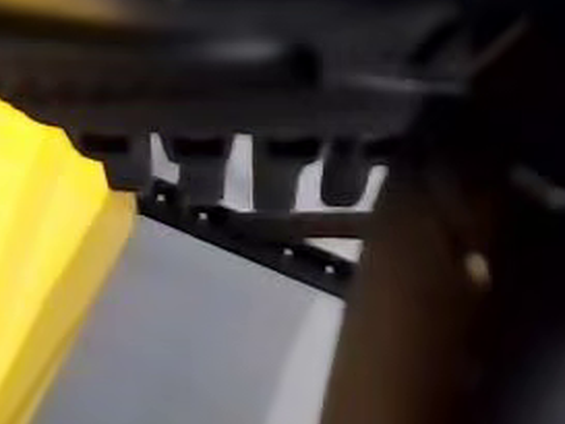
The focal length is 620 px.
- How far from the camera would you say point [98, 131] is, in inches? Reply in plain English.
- The range from the camera to point [98, 131] is 2.7 in.
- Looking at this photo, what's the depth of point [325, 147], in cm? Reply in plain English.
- The distance between the lens and point [325, 147] is 8.8 cm.
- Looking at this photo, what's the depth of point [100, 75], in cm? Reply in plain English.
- Seen from the camera, point [100, 75] lies at a depth of 5.5 cm.
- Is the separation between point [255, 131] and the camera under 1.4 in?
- no
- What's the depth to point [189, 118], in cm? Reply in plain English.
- The z-distance from the camera to point [189, 118] is 6.3 cm.
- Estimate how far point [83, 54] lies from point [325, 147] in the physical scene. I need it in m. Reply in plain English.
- Taking depth into account, point [325, 147] and point [83, 54] are 0.043 m apart.
